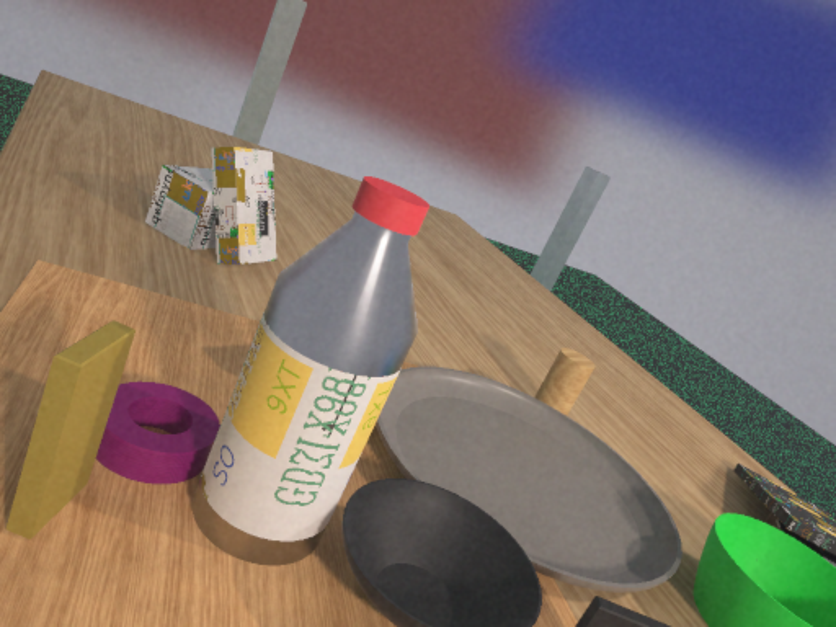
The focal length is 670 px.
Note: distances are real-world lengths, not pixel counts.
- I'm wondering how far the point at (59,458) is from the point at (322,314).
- 11.5 centimeters
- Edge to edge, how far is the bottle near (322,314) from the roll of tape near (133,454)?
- 0.6 centimeters
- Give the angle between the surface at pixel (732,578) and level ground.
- 81°
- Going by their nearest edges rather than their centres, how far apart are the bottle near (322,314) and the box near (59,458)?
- 4.7 centimeters
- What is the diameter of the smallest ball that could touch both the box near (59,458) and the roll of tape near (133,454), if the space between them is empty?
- 1.5 centimeters
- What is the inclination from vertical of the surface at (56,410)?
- 0°
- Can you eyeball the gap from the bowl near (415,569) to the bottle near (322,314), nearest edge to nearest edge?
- 0.4 centimeters
